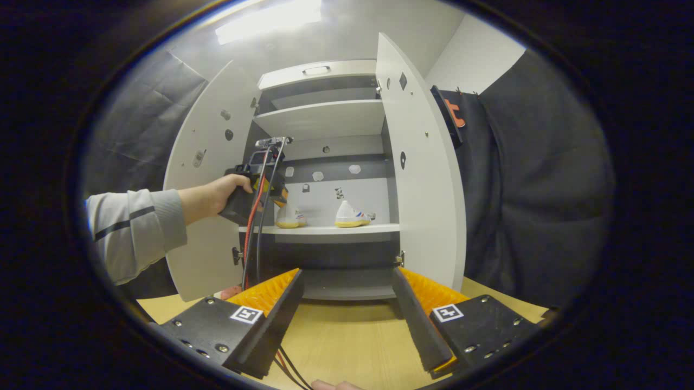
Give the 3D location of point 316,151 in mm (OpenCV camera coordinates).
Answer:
(-139, -240, 743)

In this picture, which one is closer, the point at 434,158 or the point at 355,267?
the point at 434,158

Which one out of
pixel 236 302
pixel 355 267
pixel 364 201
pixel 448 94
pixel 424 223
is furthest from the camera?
pixel 448 94

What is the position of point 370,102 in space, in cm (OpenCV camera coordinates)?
(7.3, -36.4, 49.1)

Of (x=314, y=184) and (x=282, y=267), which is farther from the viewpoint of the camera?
(x=314, y=184)

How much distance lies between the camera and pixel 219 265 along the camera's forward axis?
1.041 ft

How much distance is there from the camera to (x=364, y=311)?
0.43m

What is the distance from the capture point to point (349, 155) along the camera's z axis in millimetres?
725

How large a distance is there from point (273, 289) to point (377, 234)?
557 millimetres

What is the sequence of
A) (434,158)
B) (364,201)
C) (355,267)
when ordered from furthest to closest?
(364,201) → (355,267) → (434,158)

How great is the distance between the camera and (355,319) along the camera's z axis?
390 mm

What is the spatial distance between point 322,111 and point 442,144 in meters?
0.49

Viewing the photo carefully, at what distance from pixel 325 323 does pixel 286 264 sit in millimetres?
348

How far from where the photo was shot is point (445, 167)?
175 mm

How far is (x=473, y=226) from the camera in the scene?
784 millimetres

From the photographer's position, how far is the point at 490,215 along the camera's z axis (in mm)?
769

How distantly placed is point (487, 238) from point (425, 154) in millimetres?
961

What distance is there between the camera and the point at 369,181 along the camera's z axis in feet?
2.31

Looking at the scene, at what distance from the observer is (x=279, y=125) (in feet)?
1.97

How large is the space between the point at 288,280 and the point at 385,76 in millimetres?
553

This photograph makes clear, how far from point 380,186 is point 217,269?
25.69 inches

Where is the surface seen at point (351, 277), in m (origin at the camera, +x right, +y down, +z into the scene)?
(0.010, 0.282, 0.504)

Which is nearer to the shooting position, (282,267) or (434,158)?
(434,158)
